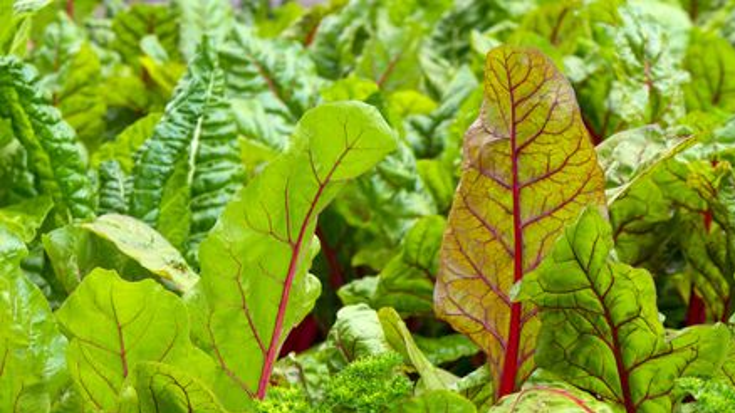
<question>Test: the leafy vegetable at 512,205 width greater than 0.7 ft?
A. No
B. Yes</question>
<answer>A</answer>
